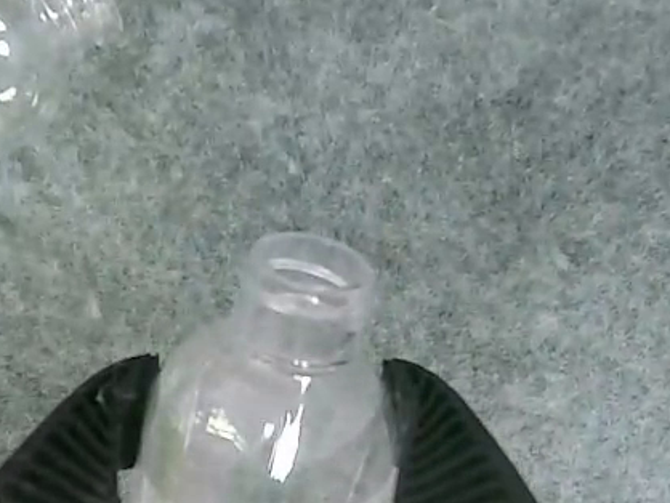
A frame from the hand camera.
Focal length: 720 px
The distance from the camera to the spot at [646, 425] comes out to 23.6 centimetres.
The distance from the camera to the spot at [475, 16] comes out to 18.9 centimetres.
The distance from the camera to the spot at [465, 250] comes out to 20.9 centimetres.
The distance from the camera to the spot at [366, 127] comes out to 19.4 centimetres.
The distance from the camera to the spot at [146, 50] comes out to 18.1 centimetres.
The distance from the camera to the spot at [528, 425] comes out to 23.0 centimetres.
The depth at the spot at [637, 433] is 23.7 centimetres.
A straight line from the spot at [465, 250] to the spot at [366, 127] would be 4.6 centimetres long.
